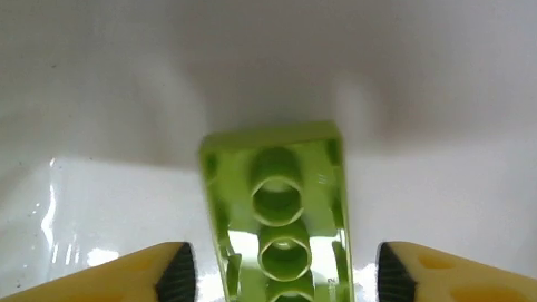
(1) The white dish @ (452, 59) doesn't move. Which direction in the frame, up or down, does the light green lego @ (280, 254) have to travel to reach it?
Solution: up
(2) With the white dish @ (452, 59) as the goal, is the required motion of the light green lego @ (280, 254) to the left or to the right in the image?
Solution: right
